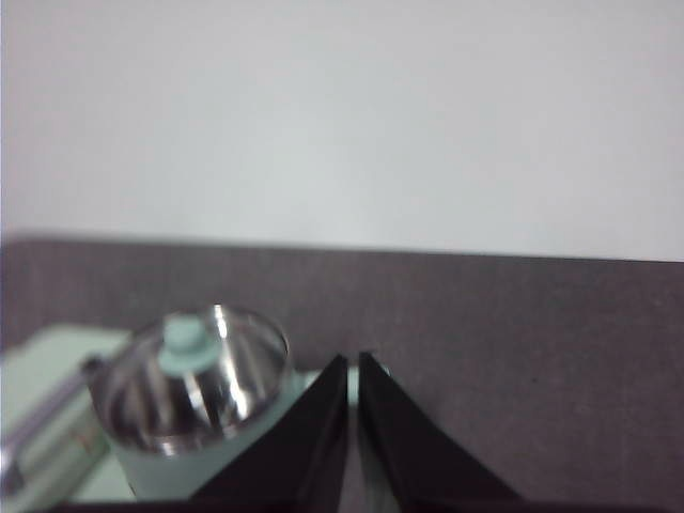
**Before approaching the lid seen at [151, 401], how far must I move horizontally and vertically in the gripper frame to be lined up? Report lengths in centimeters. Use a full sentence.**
The sideways and vertical offset from the gripper's axis to the lid seen at [151, 401] is 17.7 centimeters left and 20.4 centimeters down.

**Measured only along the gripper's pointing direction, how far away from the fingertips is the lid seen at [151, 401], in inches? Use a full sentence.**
The lid seen at [151, 401] lies ahead of the gripper tips, along the gripper axis, by 9.8 inches.

